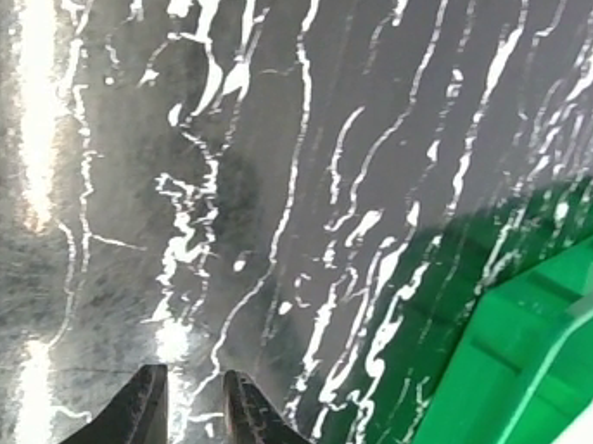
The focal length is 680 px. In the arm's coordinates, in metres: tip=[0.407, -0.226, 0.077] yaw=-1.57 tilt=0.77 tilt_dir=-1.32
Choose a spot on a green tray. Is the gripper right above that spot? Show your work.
Green tray: pixel (548, 334)
Spot straight below the gripper: (40, 255)
Error right in the picture ≈ 0.309 m
Error up in the picture ≈ -0.181 m
Picture right, in the arm's axes = (cos(yaw), sin(yaw)) = (cos(-1.57), sin(-1.57)) = (0.001, -1.000)
Picture up, in the arm's axes = (-sin(yaw), cos(yaw)) = (1.000, 0.001)
Move = error right * picture right + error up * picture up = 0.309 * (0.001, -1.000) + (-0.181) * (1.000, 0.001) = (-0.181, -0.309) m
New position = tip + move = (0.407, -0.226) + (-0.181, -0.309) = (0.226, -0.535) m
Length of the move = sqrt((-0.181)^2 + (-0.309)^2) = 0.358 m
Lined up (within 0.02 m)? 0.358 >= 0.02, so no
